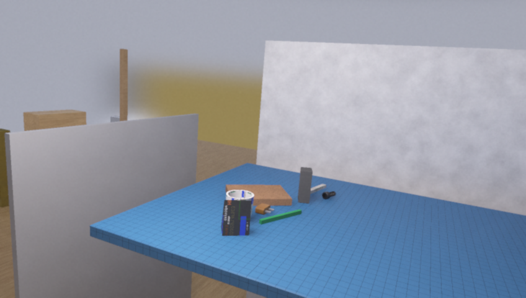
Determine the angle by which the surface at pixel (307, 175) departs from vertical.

0°

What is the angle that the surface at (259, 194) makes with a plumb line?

90°

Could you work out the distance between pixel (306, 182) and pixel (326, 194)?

10.1 centimeters

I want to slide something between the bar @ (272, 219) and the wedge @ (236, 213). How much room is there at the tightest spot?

4.3 centimeters

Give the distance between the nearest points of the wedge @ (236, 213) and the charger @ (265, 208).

9.5 centimeters

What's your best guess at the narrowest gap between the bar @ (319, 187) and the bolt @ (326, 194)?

4.8 centimeters

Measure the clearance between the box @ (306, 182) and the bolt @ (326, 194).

4.7 centimeters

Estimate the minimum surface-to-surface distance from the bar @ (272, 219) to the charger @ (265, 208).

2.4 centimeters

